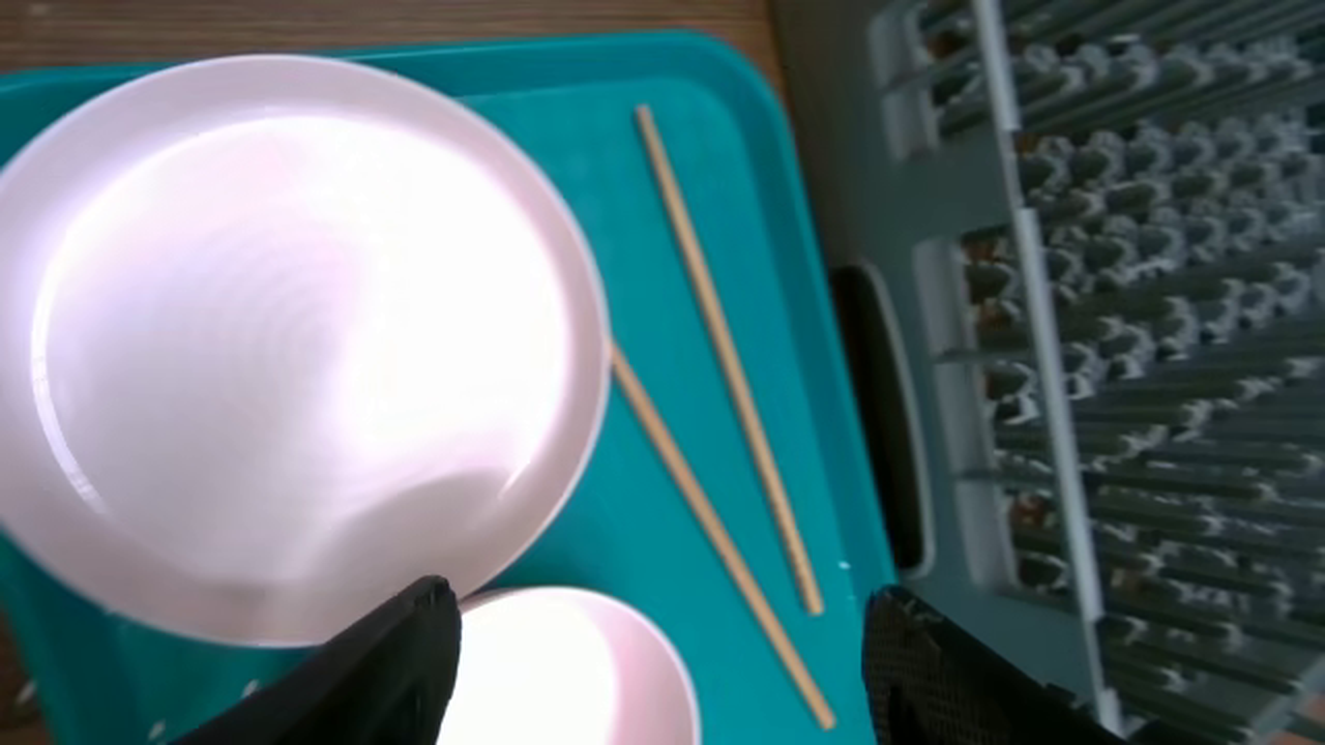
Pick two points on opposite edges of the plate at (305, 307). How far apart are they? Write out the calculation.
True size ≈ 18.6 cm
Edge pixels: (304, 58), (304, 642)
Size in the image = 642 − 58 = 584 px
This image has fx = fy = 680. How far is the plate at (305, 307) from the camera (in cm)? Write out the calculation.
Depth = focal length × true size / size in the image = 680 × 18.6 / 584 = 21.7 cm
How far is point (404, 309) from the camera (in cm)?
24.0
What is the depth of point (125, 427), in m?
0.202
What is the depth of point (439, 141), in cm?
23.9
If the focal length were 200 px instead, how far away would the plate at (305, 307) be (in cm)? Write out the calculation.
Depth = focal length × true size / size in the image = 200 × 18.6 / 584 = 6.4 cm
